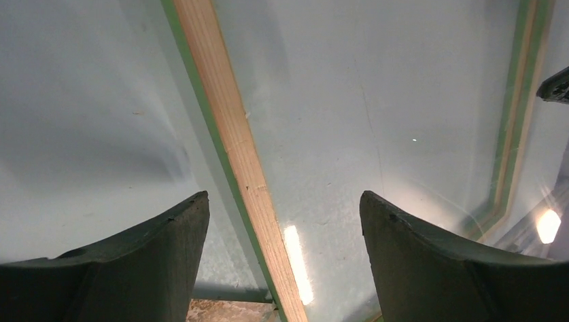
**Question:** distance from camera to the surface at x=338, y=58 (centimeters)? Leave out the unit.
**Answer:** 18.4

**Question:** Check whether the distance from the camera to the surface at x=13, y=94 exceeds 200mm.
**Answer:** no

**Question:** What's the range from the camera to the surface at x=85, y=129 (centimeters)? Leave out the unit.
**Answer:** 12.5

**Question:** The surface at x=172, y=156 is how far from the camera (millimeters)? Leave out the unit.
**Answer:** 148

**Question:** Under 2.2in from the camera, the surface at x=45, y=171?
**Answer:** no

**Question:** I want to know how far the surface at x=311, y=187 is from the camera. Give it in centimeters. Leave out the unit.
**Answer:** 20.7

